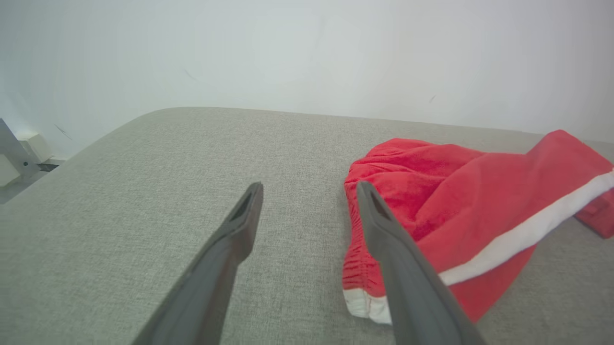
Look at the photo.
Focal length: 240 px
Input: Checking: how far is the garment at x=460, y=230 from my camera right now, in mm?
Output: ~138 mm
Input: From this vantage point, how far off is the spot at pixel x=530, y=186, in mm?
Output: ~181 mm
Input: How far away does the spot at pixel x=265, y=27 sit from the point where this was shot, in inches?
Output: ~19.4 in
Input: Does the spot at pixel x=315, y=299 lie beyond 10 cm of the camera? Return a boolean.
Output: true
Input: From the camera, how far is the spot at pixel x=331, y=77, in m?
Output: ~0.540 m
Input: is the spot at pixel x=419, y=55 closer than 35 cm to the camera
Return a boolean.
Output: false
